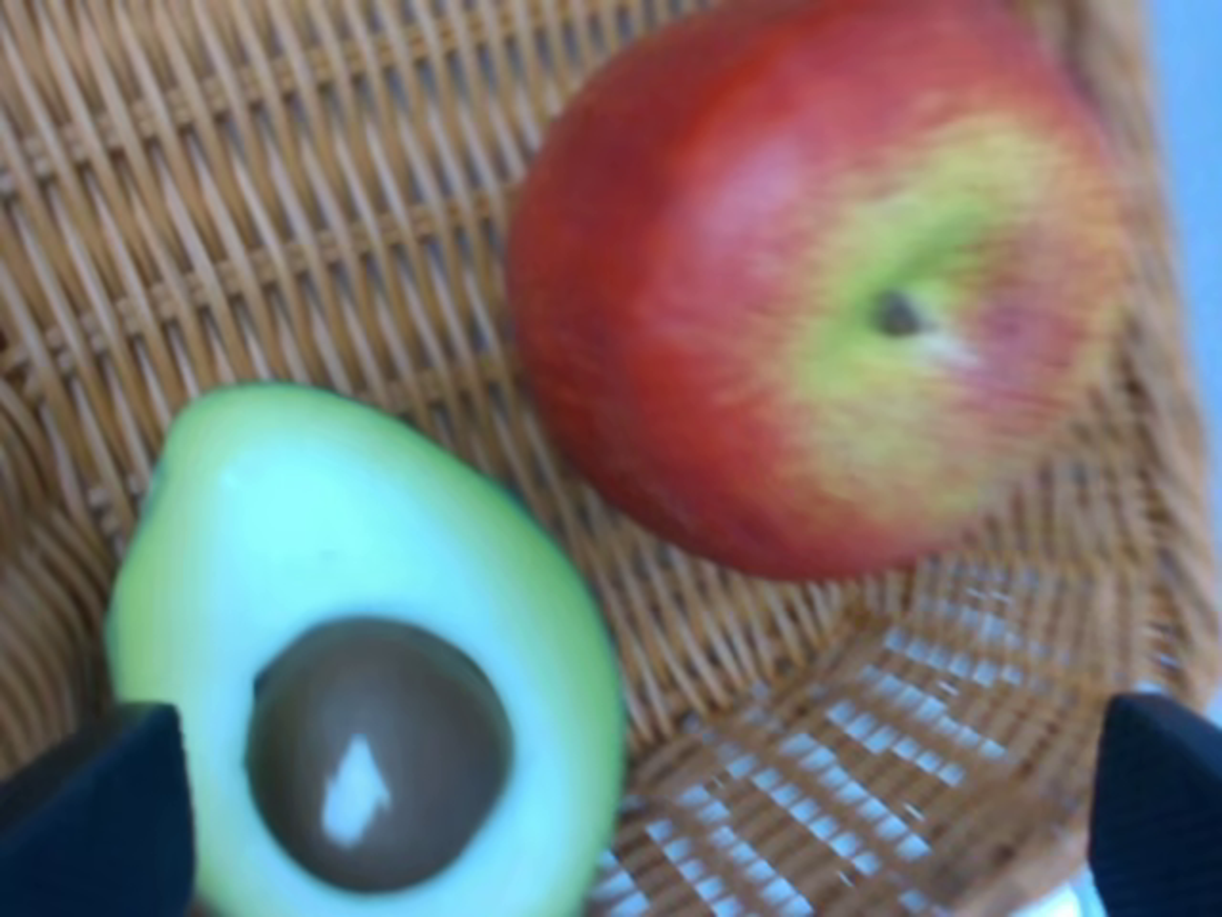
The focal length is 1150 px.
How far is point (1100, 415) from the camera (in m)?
0.19
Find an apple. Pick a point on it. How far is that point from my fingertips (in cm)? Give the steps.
Where the fingertips would meet: at (653, 761), depth ≈ 12.0 cm
Apple: at (821, 287), depth ≈ 12.7 cm
Ahead = object depth - fingertip depth = 12.7 - 12.0 = 0.7 cm
Right of the fingertips ≈ 1.9 cm
Down from the fingertips ≈ -5.0 cm
Distance = √(ahead² + right² + down²) = √(0.7² + 1.9² + (-5.0)²) = 5.4 cm
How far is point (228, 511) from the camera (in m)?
0.14
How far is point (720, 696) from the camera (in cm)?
23.5
